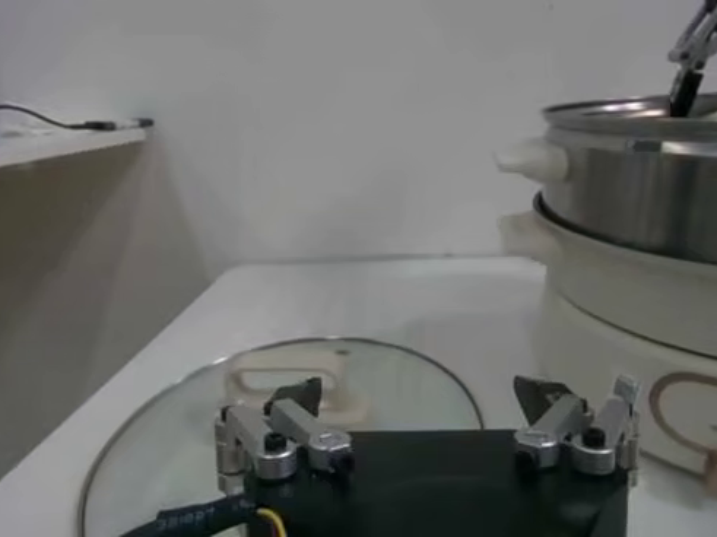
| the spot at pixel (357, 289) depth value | 623 mm. |
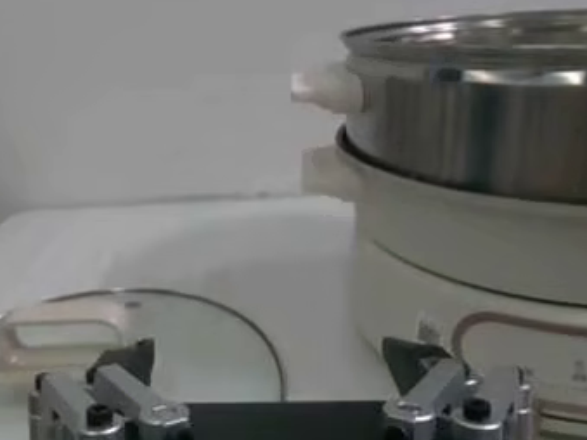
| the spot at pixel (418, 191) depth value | 326 mm. |
